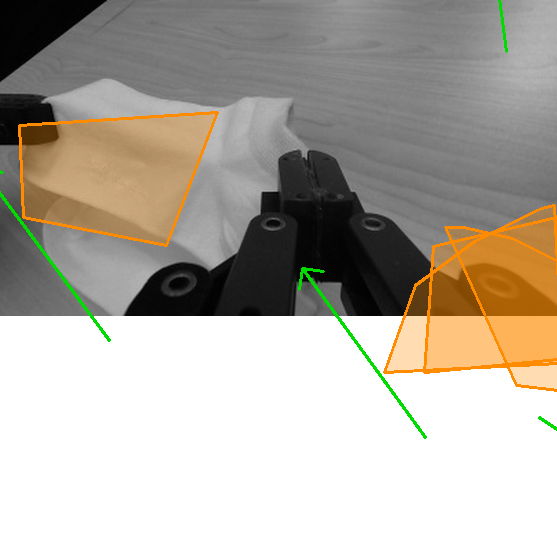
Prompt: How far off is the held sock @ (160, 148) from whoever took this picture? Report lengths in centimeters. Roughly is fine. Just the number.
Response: 14

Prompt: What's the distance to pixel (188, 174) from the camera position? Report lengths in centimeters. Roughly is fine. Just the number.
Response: 13

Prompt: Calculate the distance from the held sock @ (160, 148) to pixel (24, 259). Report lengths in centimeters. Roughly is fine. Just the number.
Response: 17

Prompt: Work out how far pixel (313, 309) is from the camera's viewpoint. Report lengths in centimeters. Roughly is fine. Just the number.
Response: 14

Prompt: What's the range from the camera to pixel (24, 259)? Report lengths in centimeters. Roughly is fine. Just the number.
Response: 21

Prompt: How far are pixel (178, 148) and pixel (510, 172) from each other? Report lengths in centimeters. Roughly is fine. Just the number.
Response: 17

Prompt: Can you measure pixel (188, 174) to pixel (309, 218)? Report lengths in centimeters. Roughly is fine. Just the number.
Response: 7

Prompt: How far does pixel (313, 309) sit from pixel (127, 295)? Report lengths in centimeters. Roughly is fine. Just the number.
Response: 11

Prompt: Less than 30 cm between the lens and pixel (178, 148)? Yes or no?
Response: Yes.

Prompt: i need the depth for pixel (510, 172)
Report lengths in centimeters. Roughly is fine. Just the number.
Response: 16

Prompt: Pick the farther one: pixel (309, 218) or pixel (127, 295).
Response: pixel (127, 295)

